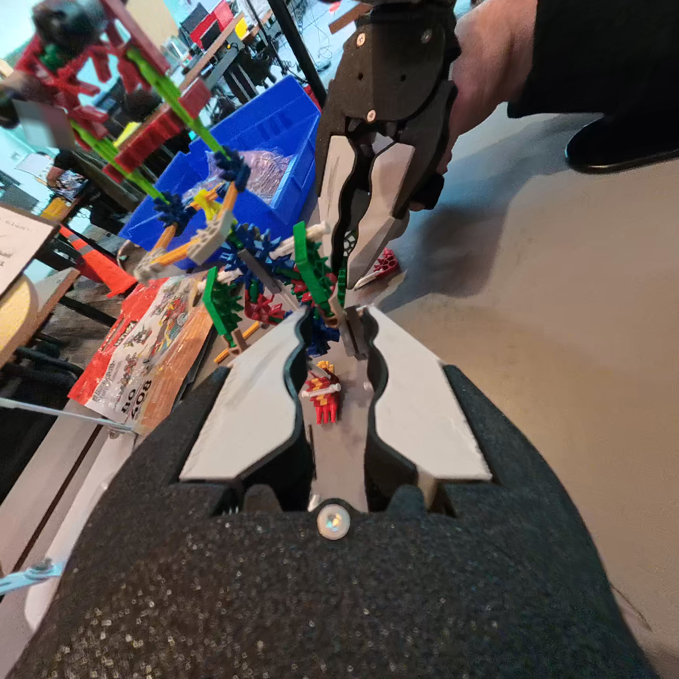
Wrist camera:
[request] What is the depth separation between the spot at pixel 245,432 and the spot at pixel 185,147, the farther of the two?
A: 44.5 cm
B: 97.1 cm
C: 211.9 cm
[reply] C
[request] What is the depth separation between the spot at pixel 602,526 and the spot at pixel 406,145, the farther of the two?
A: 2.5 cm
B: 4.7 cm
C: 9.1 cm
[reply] B
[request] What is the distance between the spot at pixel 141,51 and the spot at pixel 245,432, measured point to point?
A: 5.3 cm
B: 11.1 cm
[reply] B
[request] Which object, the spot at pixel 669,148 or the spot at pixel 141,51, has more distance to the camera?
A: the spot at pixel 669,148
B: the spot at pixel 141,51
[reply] A
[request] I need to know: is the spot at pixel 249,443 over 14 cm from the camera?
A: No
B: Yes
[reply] A
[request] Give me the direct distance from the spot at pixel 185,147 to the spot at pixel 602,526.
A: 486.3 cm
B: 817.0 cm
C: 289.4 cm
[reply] C
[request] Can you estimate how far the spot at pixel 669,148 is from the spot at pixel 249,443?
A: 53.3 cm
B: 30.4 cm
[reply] B
